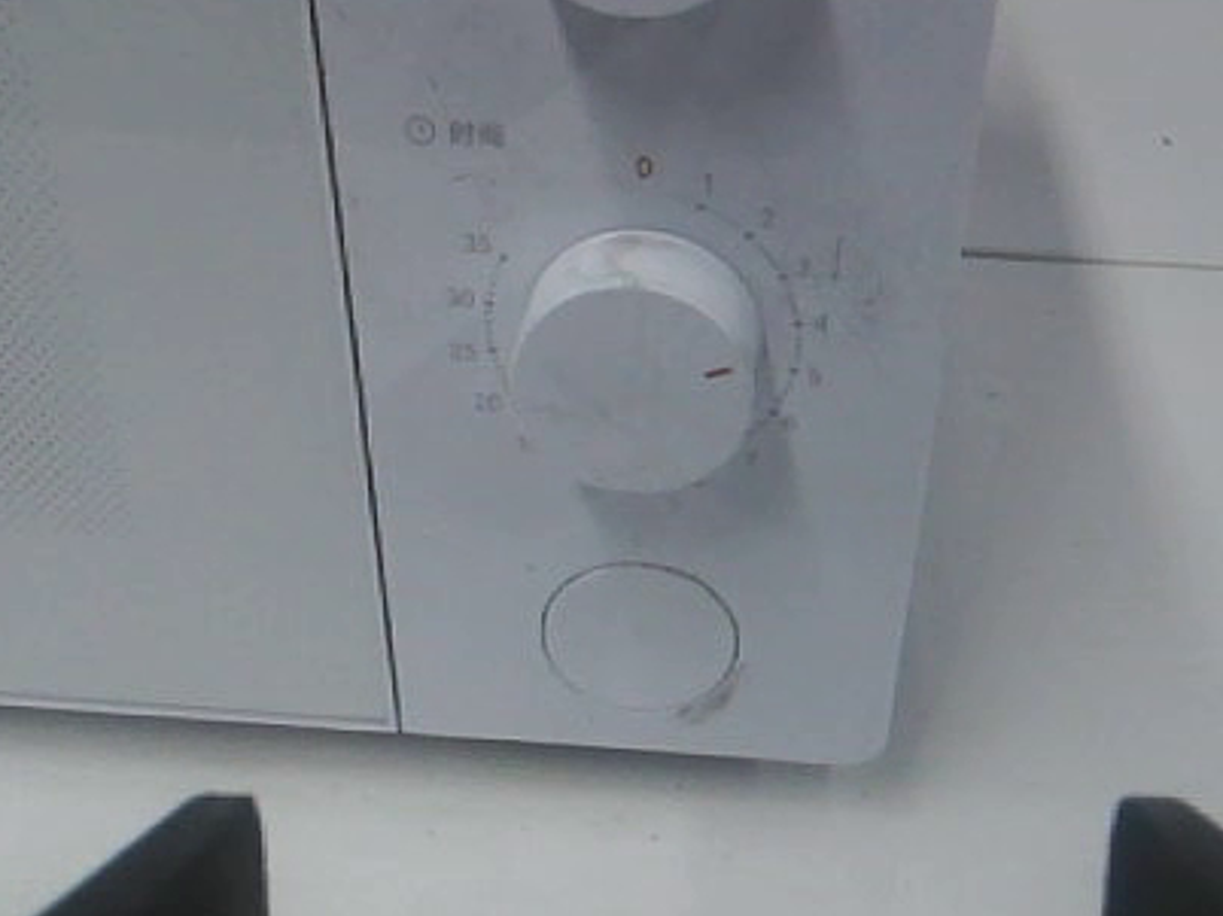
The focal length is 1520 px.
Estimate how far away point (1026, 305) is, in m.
0.478
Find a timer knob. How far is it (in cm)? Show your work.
Position in the image: (637, 360)
Edge pixels: (635, 232), (635, 491)
Size in pixels = 491 - 232 = 259 px
True size ≈ 3.9 cm
Depth = focal length * true size / size in pixels = 1520 * 3.9 / 259 = 22.9 cm
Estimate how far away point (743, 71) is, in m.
0.211
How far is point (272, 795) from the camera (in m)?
0.302
